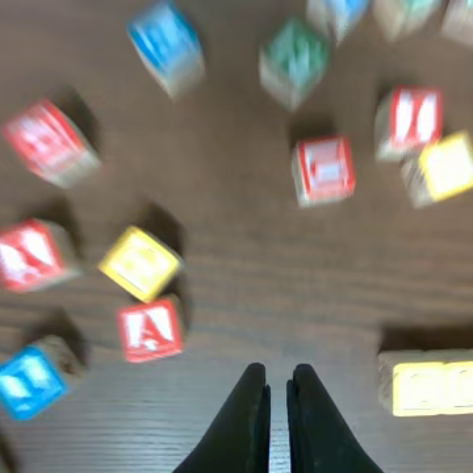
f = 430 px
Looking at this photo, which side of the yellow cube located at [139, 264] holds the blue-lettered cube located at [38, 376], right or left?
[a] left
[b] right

[a]

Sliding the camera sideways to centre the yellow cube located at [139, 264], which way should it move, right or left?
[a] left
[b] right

[a]

